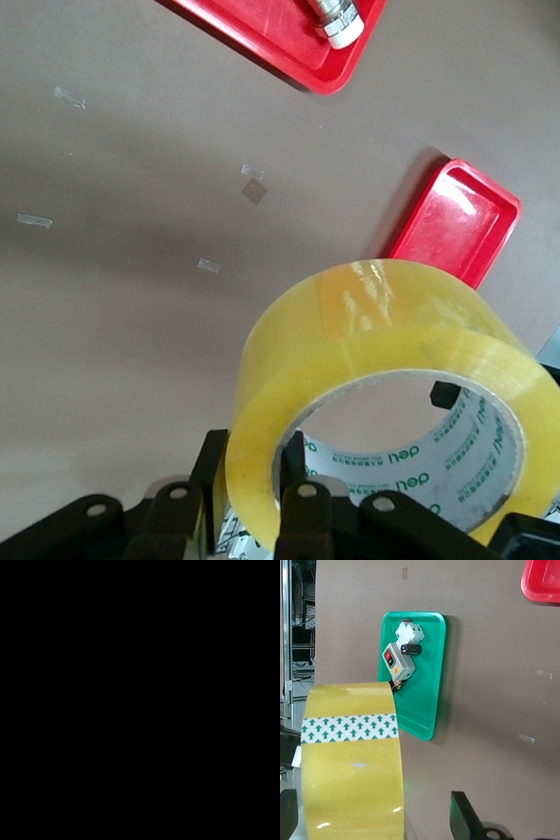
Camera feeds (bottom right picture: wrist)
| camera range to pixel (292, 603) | 177 centimetres |
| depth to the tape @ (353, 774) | 13 centimetres |
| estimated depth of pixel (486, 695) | 58 centimetres |
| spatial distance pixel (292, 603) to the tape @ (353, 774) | 199 centimetres |
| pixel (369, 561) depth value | 87 centimetres |
